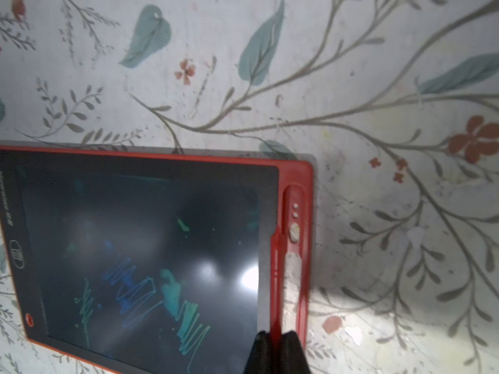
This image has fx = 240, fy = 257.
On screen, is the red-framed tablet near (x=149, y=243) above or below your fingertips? above
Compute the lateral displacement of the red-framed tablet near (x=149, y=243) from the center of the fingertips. left: 0.074 m
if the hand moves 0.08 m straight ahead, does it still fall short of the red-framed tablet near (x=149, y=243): no
